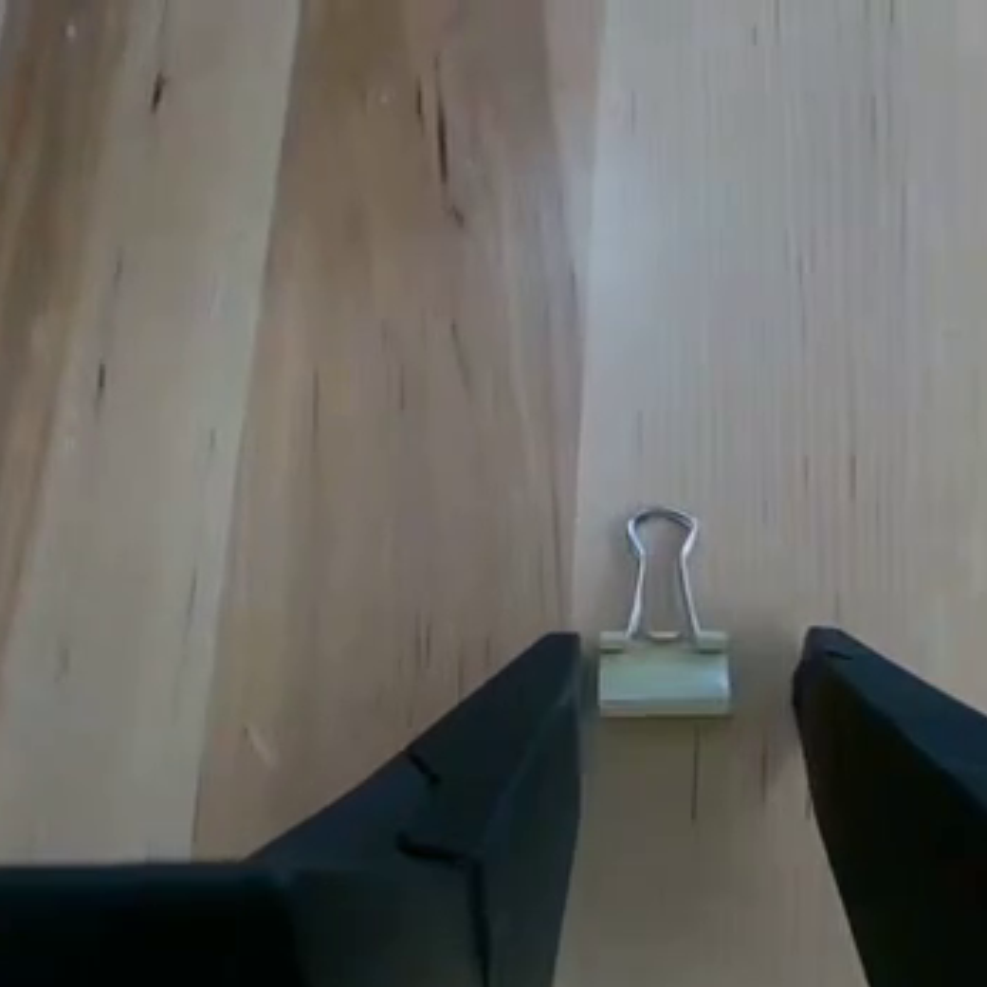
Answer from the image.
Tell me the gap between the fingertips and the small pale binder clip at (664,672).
Distance is 0.6 cm.
